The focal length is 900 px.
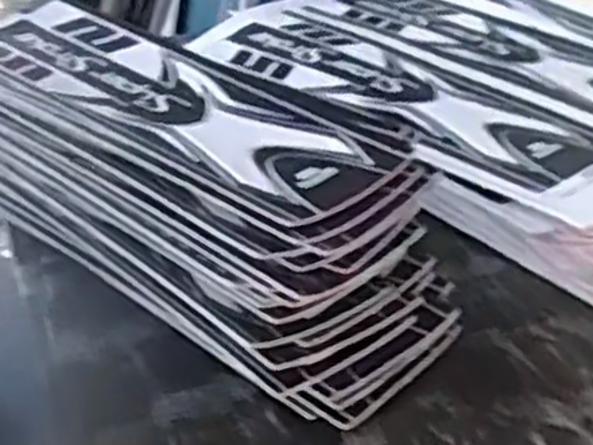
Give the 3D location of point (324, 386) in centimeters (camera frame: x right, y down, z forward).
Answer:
(1.1, 6.7, 36.5)

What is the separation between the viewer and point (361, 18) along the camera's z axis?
64.4 centimetres

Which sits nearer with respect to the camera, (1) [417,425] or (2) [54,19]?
(1) [417,425]

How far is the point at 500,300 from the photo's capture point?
453 millimetres

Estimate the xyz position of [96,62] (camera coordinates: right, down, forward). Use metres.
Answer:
(-0.107, -0.085, 0.481)

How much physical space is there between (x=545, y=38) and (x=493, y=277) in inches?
8.79

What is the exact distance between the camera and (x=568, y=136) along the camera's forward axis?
0.49m

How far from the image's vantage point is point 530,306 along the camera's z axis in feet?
1.50

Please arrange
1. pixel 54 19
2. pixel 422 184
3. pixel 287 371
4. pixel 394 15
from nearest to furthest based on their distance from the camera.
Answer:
1. pixel 287 371
2. pixel 422 184
3. pixel 54 19
4. pixel 394 15

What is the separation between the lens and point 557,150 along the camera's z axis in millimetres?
478

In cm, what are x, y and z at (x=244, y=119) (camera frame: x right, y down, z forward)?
(-2.5, -5.0, 44.1)

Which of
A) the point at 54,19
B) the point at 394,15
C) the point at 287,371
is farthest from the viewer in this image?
the point at 394,15

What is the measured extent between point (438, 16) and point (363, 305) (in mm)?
330

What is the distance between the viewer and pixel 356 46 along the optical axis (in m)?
0.59

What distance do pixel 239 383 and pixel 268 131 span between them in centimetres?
12.1

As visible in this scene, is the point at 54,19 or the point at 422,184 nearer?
the point at 422,184

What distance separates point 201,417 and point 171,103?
16.4 centimetres

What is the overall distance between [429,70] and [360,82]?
0.05m

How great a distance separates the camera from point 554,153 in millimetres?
475

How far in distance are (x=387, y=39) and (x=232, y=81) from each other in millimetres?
178

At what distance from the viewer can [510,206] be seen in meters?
0.42

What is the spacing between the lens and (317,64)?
1.853 ft

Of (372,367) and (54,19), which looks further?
(54,19)
